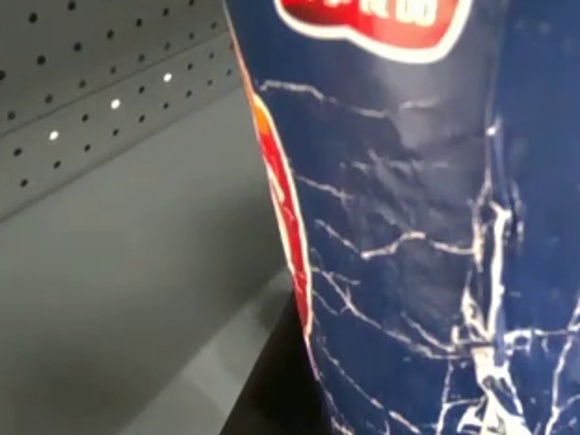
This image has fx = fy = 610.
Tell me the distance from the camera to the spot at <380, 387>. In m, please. 0.058
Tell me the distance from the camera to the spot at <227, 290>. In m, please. 0.391
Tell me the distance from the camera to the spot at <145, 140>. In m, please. 0.485
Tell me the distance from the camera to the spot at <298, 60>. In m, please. 0.046
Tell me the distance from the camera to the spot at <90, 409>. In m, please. 0.316
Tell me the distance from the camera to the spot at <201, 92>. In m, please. 0.532
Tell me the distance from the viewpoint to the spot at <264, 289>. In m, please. 0.400
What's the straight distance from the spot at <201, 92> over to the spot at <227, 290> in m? 0.206
